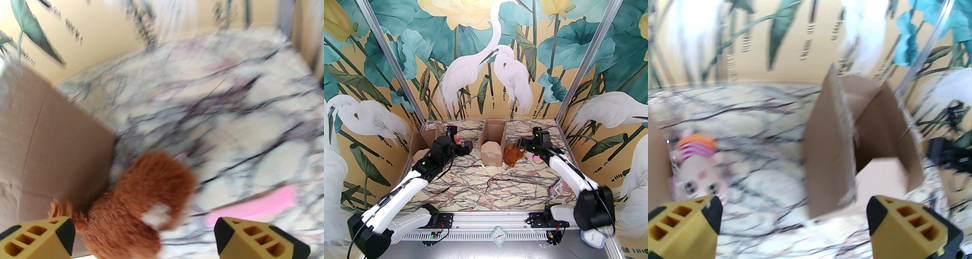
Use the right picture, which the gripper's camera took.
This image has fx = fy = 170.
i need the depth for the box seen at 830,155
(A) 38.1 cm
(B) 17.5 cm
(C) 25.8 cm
(C) 25.8 cm
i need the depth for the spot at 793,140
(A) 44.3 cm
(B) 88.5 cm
(A) 44.3 cm
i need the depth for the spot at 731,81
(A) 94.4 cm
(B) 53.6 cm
(B) 53.6 cm
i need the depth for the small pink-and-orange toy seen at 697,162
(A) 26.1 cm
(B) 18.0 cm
(A) 26.1 cm
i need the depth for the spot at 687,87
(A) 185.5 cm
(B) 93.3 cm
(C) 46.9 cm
(C) 46.9 cm
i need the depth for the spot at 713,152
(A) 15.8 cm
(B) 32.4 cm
(B) 32.4 cm
